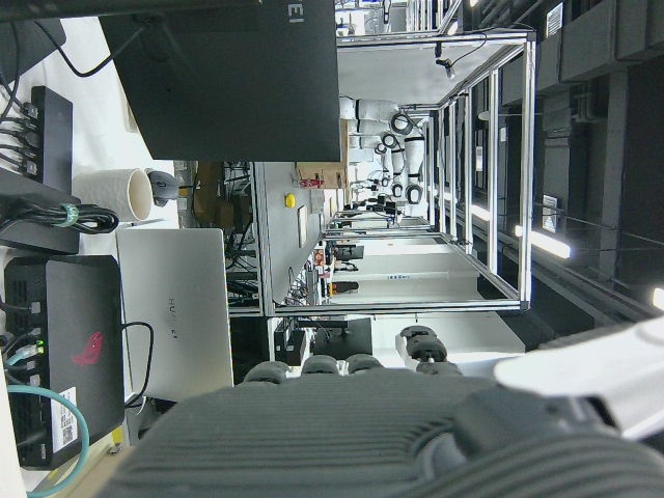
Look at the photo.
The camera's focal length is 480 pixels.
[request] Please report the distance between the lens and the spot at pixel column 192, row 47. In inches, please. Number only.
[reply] 25.8
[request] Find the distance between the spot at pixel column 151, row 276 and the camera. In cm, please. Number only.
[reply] 83.0
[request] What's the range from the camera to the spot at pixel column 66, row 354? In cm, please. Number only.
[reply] 65.1
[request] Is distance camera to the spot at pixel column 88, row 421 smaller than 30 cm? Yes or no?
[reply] no
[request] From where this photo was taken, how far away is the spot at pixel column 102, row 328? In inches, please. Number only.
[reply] 28.6
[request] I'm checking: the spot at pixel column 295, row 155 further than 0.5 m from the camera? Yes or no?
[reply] yes
